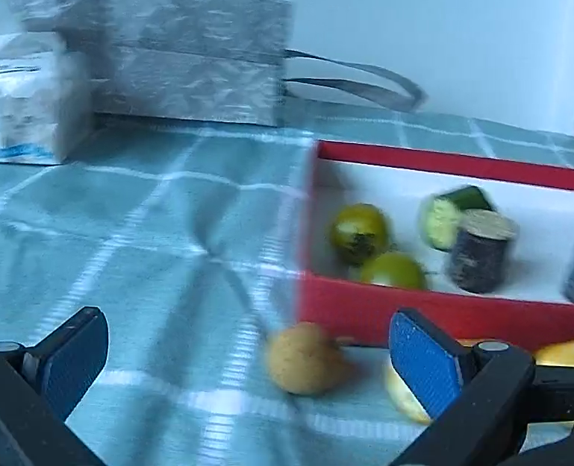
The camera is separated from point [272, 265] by 0.303 m.
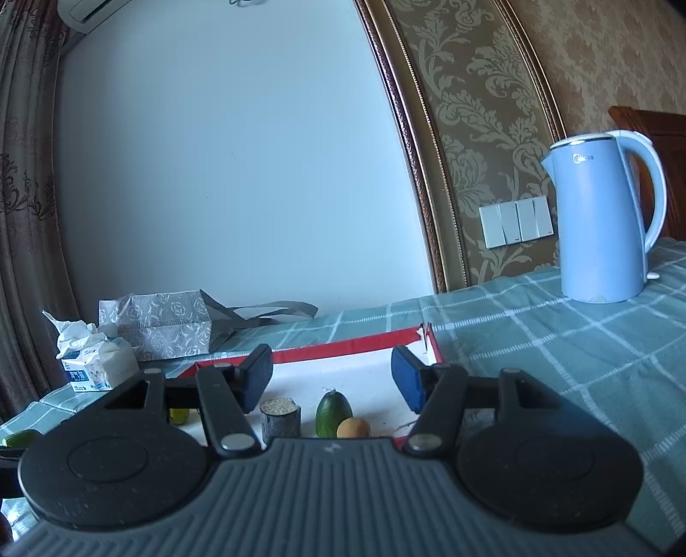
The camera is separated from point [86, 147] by 0.870 m.
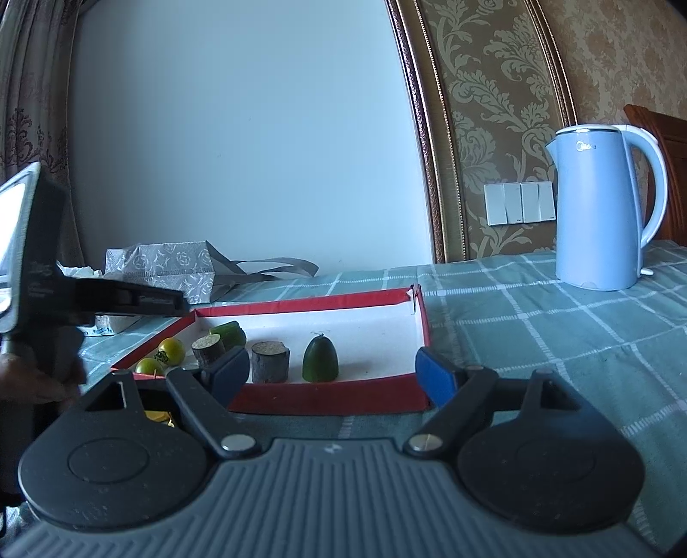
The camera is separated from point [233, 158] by 0.803 m.
